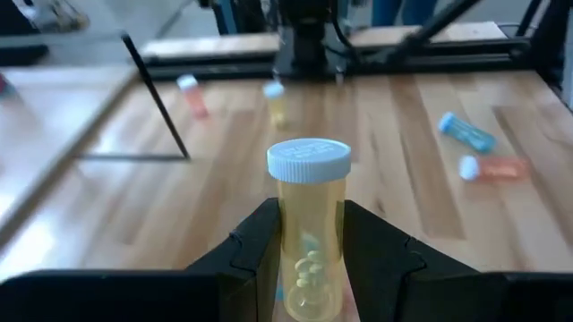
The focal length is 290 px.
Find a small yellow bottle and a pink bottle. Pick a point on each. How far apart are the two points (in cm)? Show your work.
Small yellow bottle: pixel (273, 88), depth ~ 39.8 cm
Pink bottle: pixel (188, 84), depth ~ 43.1 cm
Offset across the image ~ 13.0 cm
Depth offset = 43.1 - 39.8 = 3.3 cm
Distance = sqrt(offset across the image**2 + depth offset**2) = sqrt(13.0**2 + 3.3**2) = 13.4 cm
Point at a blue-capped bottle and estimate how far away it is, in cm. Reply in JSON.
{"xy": [454, 128], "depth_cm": 37.0}
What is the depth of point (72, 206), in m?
0.38
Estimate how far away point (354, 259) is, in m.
0.09
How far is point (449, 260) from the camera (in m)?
0.06
